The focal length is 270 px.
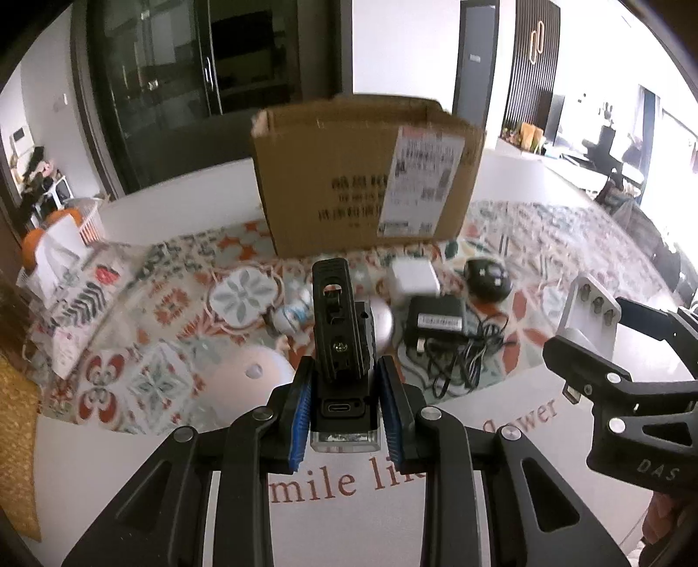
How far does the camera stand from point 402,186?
25.3 cm

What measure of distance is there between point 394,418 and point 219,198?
478 millimetres

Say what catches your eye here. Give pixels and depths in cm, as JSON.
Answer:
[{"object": "open cardboard box", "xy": [361, 174], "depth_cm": 23.5}, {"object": "USB-C port", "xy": [339, 408], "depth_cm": 9.4}]

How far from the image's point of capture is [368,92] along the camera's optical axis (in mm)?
1104

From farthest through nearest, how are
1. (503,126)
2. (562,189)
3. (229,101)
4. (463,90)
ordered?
(463,90) → (229,101) → (503,126) → (562,189)

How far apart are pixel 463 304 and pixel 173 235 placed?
41.8cm

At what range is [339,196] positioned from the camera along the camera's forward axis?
249 millimetres

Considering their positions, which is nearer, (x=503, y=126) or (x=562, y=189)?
(x=562, y=189)

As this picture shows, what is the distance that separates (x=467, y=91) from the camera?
8.265 feet

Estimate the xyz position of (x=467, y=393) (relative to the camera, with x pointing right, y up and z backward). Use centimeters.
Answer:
(10.4, -8.3, -20.2)

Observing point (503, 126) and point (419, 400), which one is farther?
point (503, 126)

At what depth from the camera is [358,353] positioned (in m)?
0.097

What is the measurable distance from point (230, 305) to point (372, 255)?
0.170 meters

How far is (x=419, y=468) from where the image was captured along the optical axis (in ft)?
0.207

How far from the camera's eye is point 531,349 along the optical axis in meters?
0.224

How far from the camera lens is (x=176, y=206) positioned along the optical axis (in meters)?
0.423

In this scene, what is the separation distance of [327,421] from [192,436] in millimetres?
49

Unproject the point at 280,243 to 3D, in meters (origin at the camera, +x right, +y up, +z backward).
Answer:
(-0.071, 0.058, -0.281)
